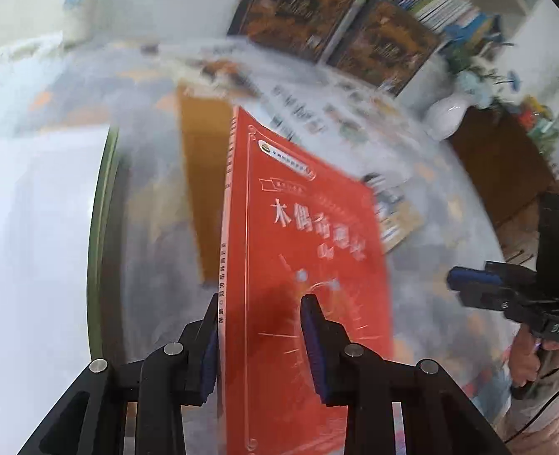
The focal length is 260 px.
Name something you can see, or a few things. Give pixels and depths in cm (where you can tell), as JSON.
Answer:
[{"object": "red book", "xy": [308, 270], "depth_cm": 15.1}, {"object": "white board", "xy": [17, 249]}]

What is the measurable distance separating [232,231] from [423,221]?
279 millimetres

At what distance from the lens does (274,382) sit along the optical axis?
4.02 inches

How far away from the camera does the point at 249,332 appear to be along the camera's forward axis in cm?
10.5

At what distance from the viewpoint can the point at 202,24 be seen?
0.371 meters

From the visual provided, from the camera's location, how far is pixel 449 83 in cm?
51.5

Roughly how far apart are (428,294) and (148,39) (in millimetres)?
559

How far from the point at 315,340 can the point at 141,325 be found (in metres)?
0.106

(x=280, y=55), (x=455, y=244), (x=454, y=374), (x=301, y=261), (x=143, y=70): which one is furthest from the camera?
(x=280, y=55)

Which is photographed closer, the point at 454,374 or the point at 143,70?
the point at 454,374

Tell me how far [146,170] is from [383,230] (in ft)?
0.742

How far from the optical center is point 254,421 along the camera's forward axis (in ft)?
0.282

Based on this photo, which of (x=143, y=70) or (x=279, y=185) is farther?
(x=143, y=70)

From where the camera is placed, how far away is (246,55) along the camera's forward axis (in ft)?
1.200

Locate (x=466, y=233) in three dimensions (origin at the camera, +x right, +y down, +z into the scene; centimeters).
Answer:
(33.0, 0.8, 36.0)

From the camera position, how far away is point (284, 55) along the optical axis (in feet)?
1.434

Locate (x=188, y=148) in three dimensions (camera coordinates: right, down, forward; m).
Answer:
(-0.078, -0.069, 0.204)

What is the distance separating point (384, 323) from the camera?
0.613 feet
